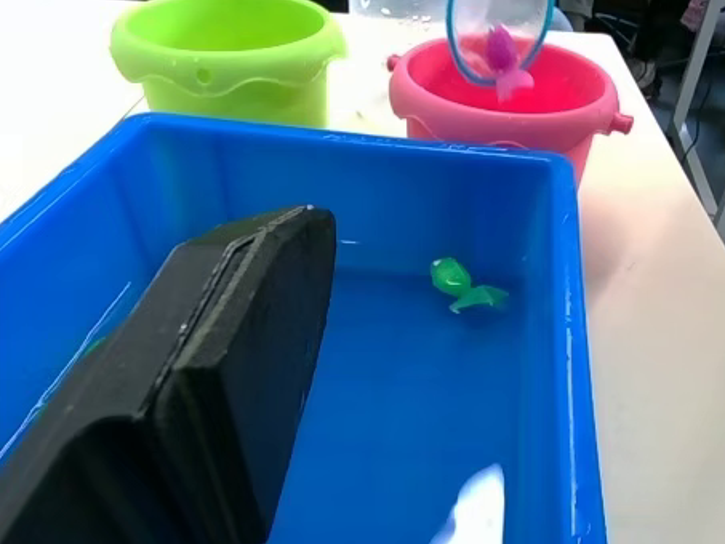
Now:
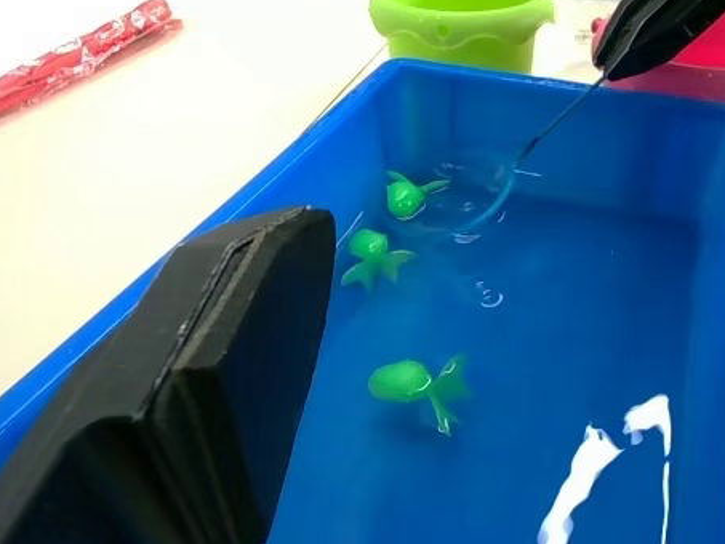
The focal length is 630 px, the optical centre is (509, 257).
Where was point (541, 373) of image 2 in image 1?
[352, 507]
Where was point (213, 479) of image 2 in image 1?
on the gripper
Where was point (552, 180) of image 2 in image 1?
[356, 244]
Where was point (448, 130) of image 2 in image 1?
[222, 195]
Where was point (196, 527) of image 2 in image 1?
on the gripper
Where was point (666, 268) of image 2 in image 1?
[494, 337]
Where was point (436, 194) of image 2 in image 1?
hidden
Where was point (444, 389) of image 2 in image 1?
out of view
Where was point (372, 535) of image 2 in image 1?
out of view
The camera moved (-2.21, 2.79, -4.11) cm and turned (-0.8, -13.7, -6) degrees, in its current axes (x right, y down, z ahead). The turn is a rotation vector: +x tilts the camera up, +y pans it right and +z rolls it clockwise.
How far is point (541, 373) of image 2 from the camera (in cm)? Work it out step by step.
Match in image 1: (352, 507)
Lens distortion: small
With the camera's turn undone = (352, 507) rotated by (0.8, 13.7, 6) degrees = (482, 479)
Shift in y = 479 - 373 = 106 px
Pixels from centre = 479 - 257 = 222 px
Depth = (focal length * move down - pixels from centre * move ahead) / shift = (630 * 2.79 - 222 * (-4.11)) / 106 = (1757.7 - (-912.42)) / 106 = 2670.12 / 106 = 25.2 cm
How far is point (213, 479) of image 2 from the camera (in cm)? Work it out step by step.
Match in image 1: it moves with the camera, so can't triangulate
Depth by eye: about 6.2 cm
